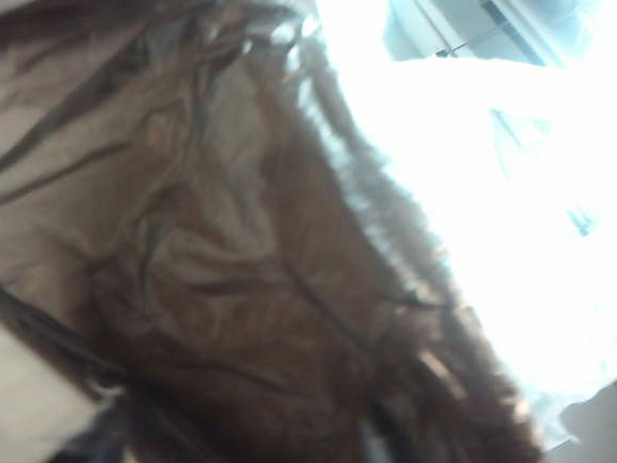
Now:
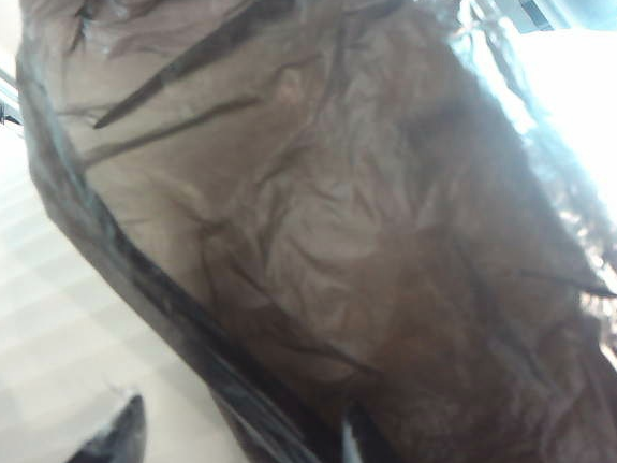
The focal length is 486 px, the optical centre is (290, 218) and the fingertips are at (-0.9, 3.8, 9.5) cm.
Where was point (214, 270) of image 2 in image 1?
[101, 303]
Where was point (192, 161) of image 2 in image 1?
[73, 206]
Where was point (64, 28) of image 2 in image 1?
out of view
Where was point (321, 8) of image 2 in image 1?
[174, 58]
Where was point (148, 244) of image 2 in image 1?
[39, 285]
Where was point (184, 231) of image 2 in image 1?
[73, 270]
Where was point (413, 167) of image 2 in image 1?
[262, 199]
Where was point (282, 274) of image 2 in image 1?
[160, 300]
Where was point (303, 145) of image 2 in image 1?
[174, 183]
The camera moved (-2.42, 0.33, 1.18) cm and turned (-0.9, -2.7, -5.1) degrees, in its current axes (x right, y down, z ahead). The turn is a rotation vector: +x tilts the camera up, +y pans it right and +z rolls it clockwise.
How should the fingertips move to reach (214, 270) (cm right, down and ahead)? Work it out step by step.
In image 1: (101, 303)
Lens distortion: small
Corrected for the turn = (101, 303) rotated by (0.9, 2.7, 5.1) degrees = (121, 278)
Shift in x = 121 − 214 = -93 px
Pixels from centre = 121 − 290 = -169 px
Depth = (focal length × move right − pixels from centre × move ahead) / shift = (486 × (-2.42) − (-169) × 1.18) / (-93) = (-1176.12 − (-199.42)) / (-93) = -976.7 / (-93) = 10.5 cm
Right of the camera = (x − centre x) × depth / focal length = (214 − 290) × 10.5 / 486 = -1.6 cm
Down from the camera = (y − centre y) × depth / focal length = (270 − 218) × 10.5 / 486 = 1.1 cm
From the fingertips = (right, down, depth) − fingertips = (-1.6, 1.1, 10.5) − (-0.9, 3.8, 9.5) = (-0.7, -2.7, 1.0) cm
Would the fingertips close on that exact spot? no
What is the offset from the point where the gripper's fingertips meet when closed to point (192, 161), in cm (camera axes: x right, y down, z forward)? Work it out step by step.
In image 1: (73, 206)
Lens distortion: small
Corrected for the turn = (73, 206) rotated by (0.9, 2.7, 5.1) degrees = (102, 181)
Shift in x = 102 − 192 = -90 px
Pixels from centre = 102 − 290 = -188 px
Depth = (focal length × move right − pixels from centre × move ahead) / shift = (486 × (-2.42) − (-188) × 1.18) / (-90) = (-1176.12 − (-221.84)) / (-90) = -954.28 / (-90) = 10.6 cm
Right of the camera = (x − centre x) × depth / focal length = (192 − 290) × 10.6 / 486 = -2.1 cm
Down from the camera = (y − centre y) × depth / focal length = (161 − 218) × 10.6 / 486 = -1.2 cm
From the fingertips = (right, down, depth) − fingertips = (-2.1, -1.2, 10.6) − (-0.9, 3.8, 9.5) = (-1.2, -5.0, 1.1) cm
Would the fingertips close on that exact spot? no
